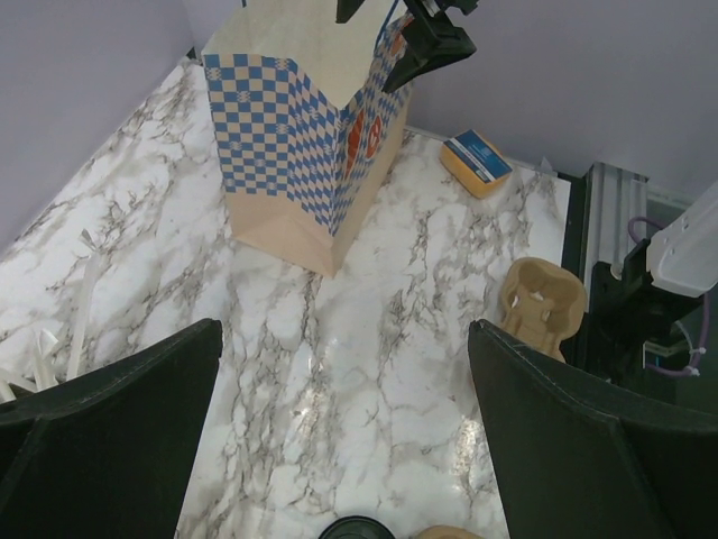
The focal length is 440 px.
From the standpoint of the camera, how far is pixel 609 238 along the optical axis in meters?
0.67

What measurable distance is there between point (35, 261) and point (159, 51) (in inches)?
15.74

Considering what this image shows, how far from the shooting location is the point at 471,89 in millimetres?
702

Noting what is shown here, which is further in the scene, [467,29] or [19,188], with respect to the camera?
[467,29]

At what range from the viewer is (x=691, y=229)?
1.327 feet

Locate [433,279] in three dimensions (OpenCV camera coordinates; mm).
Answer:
(98, 6, 604)

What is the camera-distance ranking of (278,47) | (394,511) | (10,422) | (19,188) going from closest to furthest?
(10,422) < (394,511) < (278,47) < (19,188)

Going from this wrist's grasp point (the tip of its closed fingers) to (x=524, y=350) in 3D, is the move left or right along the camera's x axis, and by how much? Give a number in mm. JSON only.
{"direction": "right", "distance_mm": 47}

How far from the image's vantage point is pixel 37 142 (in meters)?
0.56

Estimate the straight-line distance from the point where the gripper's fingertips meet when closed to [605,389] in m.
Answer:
0.08

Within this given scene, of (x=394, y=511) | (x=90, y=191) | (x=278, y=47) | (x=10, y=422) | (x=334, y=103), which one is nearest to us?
(x=10, y=422)

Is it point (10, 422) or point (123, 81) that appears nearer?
point (10, 422)

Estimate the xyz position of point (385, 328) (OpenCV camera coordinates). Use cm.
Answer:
(3.0, 6.8, 56.2)

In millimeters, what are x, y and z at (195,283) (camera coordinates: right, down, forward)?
(-215, 11, 568)

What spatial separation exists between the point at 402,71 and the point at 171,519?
32.8 cm

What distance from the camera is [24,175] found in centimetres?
56.1

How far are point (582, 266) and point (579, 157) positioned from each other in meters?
0.22

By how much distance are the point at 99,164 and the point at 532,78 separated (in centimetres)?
66.1

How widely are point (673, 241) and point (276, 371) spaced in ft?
1.46

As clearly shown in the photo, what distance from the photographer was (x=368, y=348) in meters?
0.55

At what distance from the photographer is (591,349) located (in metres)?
0.57

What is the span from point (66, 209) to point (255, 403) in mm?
388

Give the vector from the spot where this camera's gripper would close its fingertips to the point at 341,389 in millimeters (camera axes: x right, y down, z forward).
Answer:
(-18, 116, 369)

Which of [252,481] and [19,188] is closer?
[252,481]

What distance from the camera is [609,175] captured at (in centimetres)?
73.3

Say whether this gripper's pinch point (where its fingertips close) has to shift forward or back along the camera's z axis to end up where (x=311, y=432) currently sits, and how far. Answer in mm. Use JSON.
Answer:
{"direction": "forward", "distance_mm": 342}

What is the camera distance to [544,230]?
0.66 meters
